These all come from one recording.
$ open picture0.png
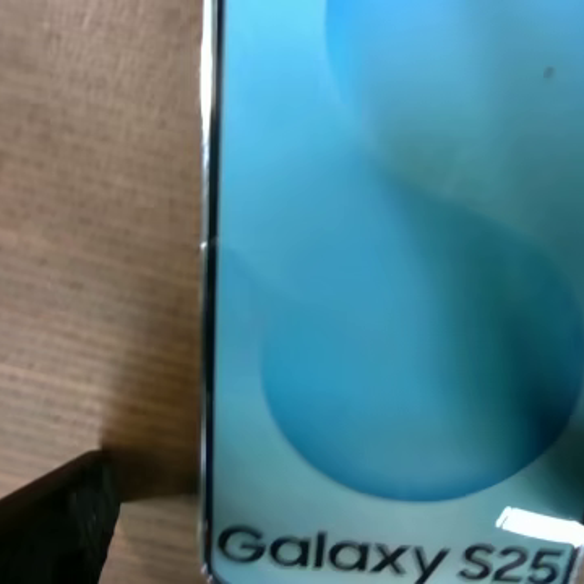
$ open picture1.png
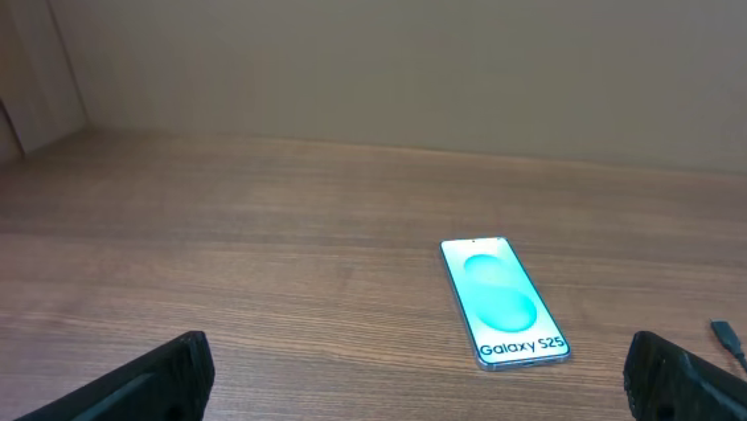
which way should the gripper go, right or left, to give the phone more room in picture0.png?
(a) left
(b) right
a
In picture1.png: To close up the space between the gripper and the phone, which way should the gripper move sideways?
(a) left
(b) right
b
